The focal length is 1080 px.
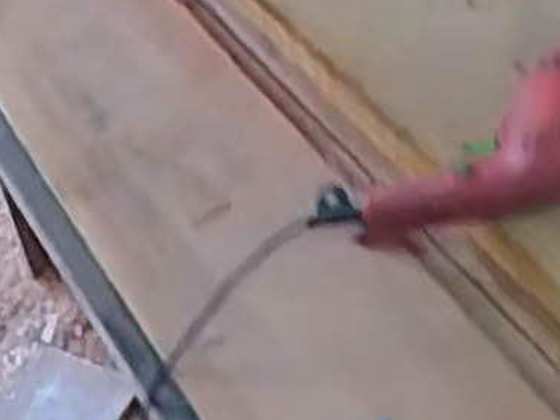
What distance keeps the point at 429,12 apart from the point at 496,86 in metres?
0.092

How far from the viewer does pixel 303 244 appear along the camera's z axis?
2.680ft

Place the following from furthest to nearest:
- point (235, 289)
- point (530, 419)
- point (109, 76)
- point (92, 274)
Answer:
point (109, 76), point (92, 274), point (235, 289), point (530, 419)

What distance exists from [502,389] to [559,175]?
159 mm

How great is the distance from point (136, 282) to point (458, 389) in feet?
0.913

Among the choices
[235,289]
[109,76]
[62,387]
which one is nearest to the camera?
[235,289]

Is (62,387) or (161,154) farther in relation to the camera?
(62,387)

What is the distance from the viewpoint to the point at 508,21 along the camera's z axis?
950 mm

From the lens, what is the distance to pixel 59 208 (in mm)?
982

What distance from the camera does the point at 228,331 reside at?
2.705ft

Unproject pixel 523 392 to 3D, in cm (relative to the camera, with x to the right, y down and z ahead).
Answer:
(17.4, 13.0, 76.2)

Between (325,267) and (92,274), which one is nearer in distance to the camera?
(325,267)

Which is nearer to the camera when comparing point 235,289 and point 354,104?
point 235,289

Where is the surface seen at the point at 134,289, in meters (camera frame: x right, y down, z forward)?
(-0.118, 0.065, 0.878)

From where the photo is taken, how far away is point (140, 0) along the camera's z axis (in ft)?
3.712

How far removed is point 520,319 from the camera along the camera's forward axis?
801 mm

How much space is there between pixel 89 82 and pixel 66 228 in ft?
0.561

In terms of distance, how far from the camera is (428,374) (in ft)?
2.553

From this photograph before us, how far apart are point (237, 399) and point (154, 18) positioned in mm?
468

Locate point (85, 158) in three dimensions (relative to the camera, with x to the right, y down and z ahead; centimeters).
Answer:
(-18.1, -4.7, 100.7)

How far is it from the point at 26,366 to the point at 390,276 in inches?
34.41

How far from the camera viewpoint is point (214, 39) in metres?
1.072

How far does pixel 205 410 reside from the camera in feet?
2.626
